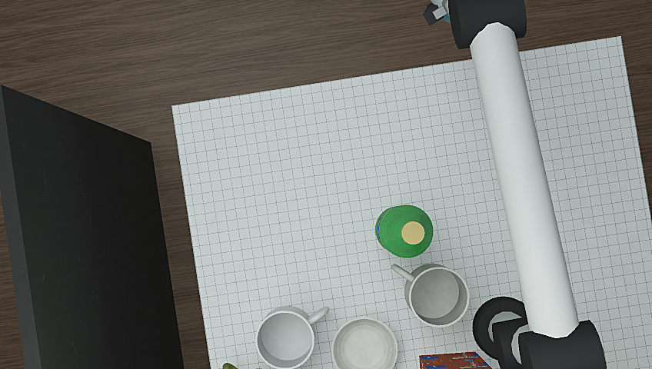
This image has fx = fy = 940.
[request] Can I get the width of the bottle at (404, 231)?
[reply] 0.08 m wide.
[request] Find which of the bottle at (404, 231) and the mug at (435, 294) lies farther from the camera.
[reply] I'd go with the mug.
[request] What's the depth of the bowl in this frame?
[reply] It's about 1.52 m away.
